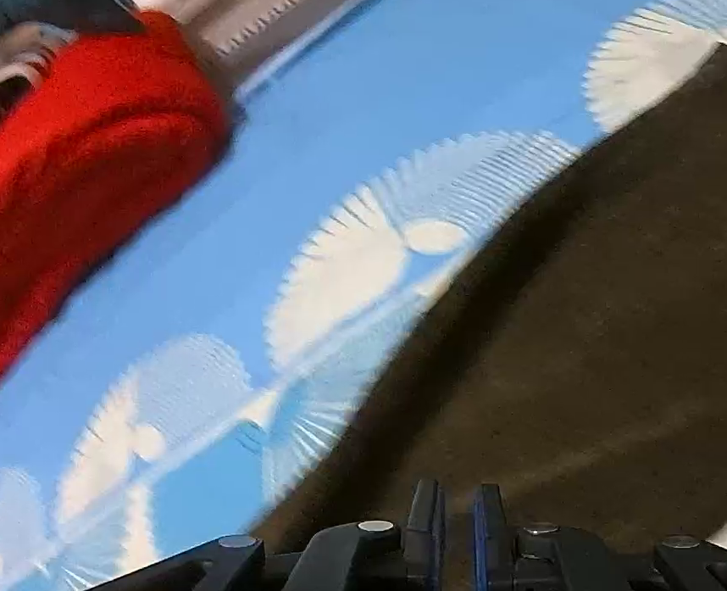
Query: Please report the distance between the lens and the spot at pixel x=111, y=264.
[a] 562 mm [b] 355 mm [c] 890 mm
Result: [c] 890 mm
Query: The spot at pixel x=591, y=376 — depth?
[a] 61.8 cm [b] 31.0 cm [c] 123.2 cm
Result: [b] 31.0 cm
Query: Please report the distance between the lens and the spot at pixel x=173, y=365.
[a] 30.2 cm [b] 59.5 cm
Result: [b] 59.5 cm
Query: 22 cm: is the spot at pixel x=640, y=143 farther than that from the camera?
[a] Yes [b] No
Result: [a] Yes
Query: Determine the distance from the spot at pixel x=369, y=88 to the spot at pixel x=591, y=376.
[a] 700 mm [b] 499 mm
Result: [b] 499 mm
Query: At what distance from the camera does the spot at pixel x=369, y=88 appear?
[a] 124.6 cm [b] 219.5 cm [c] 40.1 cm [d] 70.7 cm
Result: [d] 70.7 cm
